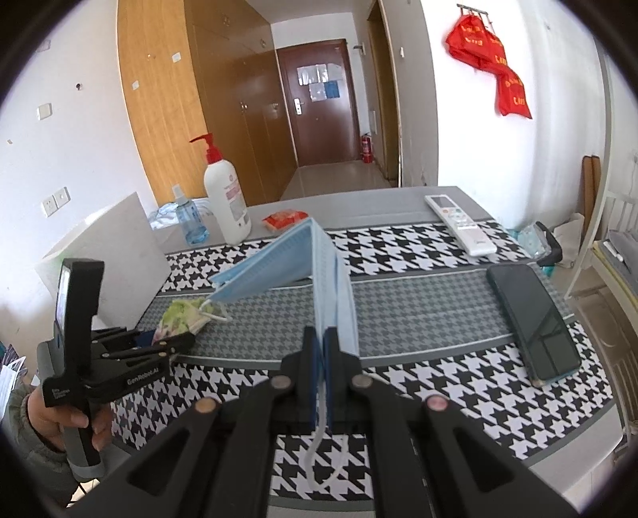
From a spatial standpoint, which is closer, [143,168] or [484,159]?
[484,159]

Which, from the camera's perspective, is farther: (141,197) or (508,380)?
(141,197)

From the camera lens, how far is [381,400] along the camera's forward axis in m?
0.063

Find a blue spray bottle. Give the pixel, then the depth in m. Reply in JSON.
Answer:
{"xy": [191, 223], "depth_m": 0.421}

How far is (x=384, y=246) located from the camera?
33.6 centimetres

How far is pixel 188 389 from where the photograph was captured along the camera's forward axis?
0.200m

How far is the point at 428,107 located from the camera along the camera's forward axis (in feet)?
3.324

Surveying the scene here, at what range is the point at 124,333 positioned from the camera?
0.638 feet

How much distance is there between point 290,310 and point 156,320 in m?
0.201

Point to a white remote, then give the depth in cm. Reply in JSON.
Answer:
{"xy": [459, 223], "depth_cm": 32.0}

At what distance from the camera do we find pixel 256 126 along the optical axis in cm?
192.3

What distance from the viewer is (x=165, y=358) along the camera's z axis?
0.566ft

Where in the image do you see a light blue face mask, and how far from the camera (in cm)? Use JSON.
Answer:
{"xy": [319, 275], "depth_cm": 13.0}

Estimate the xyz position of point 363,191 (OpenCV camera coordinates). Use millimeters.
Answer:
(95, -171, 504)

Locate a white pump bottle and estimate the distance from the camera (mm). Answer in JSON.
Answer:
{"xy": [225, 199], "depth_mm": 361}

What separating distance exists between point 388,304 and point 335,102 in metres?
3.726

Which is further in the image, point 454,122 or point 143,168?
point 143,168

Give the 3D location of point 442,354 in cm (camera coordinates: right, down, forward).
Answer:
(11.1, 7.6, 19.3)

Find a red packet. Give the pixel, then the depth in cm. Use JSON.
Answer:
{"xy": [285, 219], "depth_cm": 39.7}

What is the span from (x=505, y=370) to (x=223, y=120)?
5.900 ft

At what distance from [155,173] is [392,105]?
7.613ft

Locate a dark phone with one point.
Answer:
(534, 319)

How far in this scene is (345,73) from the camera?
8.770 feet
